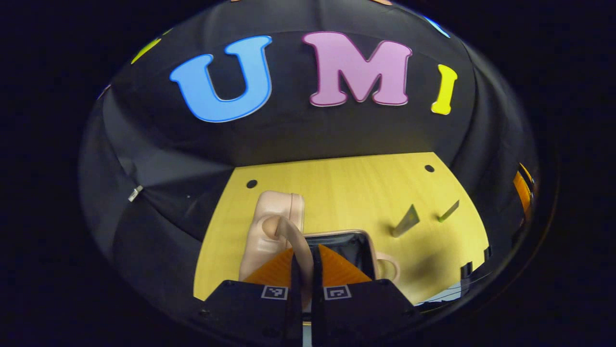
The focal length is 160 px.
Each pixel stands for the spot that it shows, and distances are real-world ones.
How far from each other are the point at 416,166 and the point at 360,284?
782mm

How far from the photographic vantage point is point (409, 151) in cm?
68.4

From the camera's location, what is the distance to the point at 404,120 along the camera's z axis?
0.509 metres

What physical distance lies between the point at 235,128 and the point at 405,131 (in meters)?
0.710

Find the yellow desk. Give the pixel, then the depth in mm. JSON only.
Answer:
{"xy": [346, 193], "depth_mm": 577}

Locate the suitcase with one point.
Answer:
[269,227]

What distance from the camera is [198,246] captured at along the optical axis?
0.600m

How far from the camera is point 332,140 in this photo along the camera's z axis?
608 millimetres

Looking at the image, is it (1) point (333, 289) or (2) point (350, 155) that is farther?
(2) point (350, 155)

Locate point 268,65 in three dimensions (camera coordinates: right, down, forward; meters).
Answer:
(-0.111, -0.360, 0.321)

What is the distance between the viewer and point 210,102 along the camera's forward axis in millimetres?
378

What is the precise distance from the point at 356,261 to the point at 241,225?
1.370 feet

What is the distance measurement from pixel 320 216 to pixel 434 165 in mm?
688

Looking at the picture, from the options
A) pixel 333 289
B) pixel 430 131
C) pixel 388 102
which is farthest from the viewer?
pixel 430 131

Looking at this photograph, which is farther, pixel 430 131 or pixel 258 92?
pixel 430 131

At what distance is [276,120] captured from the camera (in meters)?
0.506

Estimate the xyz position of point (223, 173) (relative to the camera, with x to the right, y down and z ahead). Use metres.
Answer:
(-0.463, -0.020, 0.755)

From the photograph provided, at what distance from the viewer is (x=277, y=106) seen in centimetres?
45.5

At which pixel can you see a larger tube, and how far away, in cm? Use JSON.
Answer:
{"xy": [406, 221], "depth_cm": 36.5}

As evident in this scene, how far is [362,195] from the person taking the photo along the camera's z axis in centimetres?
55.9
